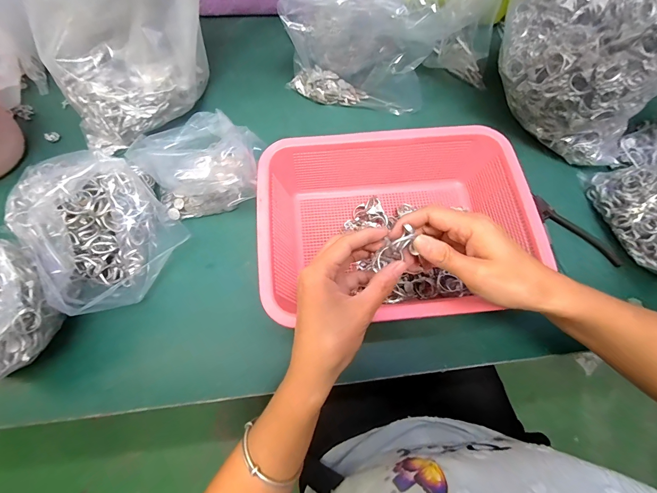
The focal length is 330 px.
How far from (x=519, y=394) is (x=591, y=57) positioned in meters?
1.042

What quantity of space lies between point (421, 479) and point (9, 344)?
14.79 inches

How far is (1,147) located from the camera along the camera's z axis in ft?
1.442

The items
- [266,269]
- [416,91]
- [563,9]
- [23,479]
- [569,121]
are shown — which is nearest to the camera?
[266,269]

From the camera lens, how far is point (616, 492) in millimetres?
215

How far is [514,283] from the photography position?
0.237 m

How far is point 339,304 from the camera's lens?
0.792ft

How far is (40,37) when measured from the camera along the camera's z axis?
0.423m

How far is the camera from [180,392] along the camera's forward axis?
0.478m

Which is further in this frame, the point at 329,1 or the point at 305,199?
the point at 305,199

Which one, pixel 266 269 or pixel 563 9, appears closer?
pixel 266 269

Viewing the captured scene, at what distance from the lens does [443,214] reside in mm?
253

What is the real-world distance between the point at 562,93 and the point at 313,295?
1.269 ft

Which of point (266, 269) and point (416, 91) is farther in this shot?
point (416, 91)

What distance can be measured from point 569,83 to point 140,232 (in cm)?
54.0

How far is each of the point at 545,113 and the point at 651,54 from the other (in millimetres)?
104

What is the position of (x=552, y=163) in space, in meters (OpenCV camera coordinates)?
(0.329, -0.122, 0.484)

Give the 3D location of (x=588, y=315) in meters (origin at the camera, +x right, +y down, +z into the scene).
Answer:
(0.194, 0.052, 0.244)

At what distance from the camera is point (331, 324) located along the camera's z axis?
0.236 meters

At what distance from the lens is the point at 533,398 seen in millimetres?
1042

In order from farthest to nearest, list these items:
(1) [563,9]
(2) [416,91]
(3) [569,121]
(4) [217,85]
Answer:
(4) [217,85] → (2) [416,91] → (3) [569,121] → (1) [563,9]

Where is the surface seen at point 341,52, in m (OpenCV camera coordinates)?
(0.020, -0.292, 0.493)

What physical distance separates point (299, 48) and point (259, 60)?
0.137 metres
